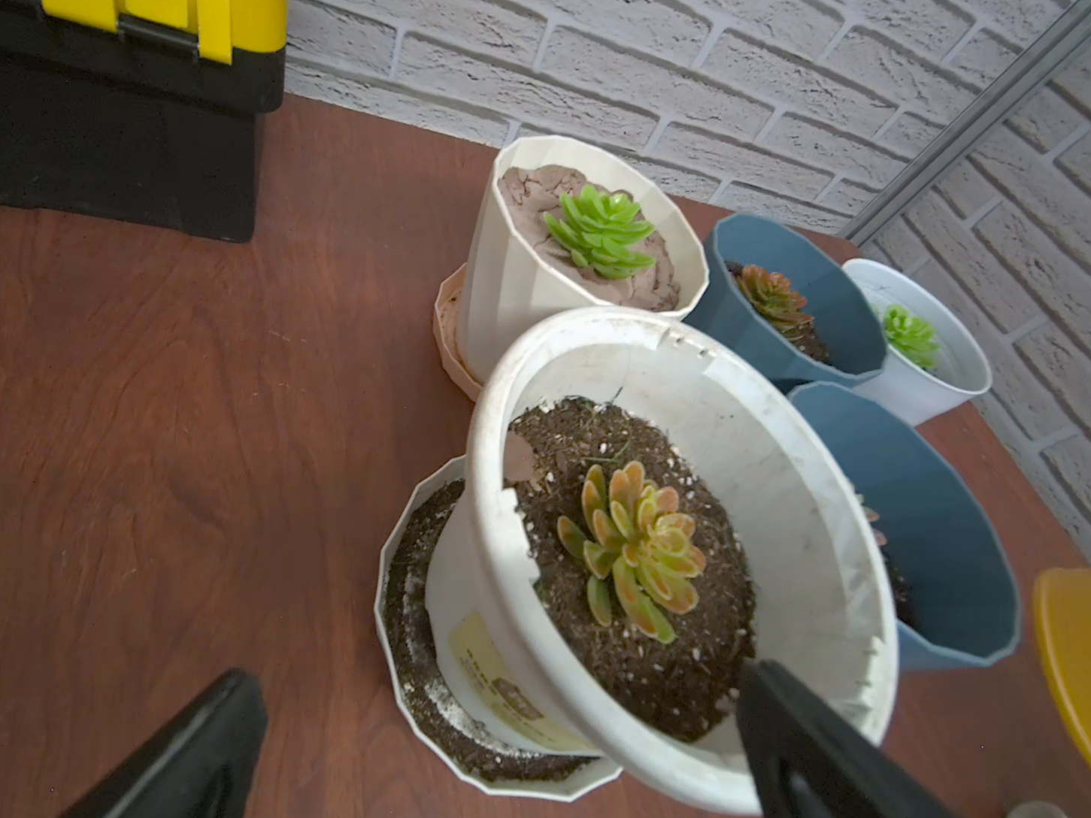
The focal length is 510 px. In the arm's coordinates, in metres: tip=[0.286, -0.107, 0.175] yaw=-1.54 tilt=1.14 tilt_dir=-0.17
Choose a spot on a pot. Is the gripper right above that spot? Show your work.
Pot: pixel (584, 320)
Spot straight below the gripper: (357, 743)
Error right in the picture ~ 0.046 m
Error up in the picture ~ 0.129 m
Picture right, in the arm's axes = (cos(yaw), sin(yaw)) = (cos(-1.54), sin(-1.54)) = (0.031, -1.000)
Picture up, in the arm's axes = (-sin(yaw), cos(yaw)) = (1.000, 0.031)
Move = error right * picture right + error up * picture up = 0.046 * (0.031, -1.000) + 0.129 * (1.000, 0.031) = (0.130, -0.042) m
Goal = tip + move = (0.286, -0.107) + (0.130, -0.042) = (0.416, -0.149) m
Distance to move = sqrt(0.130**2 + (-0.042)**2) = 0.137 m
Lined up (within 0.02 m)? 0.137 >= 0.02, so no
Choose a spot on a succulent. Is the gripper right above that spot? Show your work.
Succulent: pixel (634, 547)
Spot straight below the gripper: (357, 743)
Error right in the picture ~ 0.076 m
Error up in the picture ~ 0.054 m
Picture right, in the arm's axes = (cos(yaw), sin(yaw)) = (cos(-1.54), sin(-1.54)) = (0.031, -1.000)
Picture up, in the arm's axes = (-sin(yaw), cos(yaw)) = (1.000, 0.031)
Move = error right * picture right + error up * picture up = 0.076 * (0.031, -1.000) + 0.054 * (1.000, 0.031) = (0.056, -0.074) m
Goal = tip + move = (0.286, -0.107) + (0.056, -0.074) = (0.342, -0.181) m
Distance to move = sqrt(0.056**2 + (-0.074)**2) = 0.093 m
Lined up (within 0.02 m)? 0.093 >= 0.02, so no
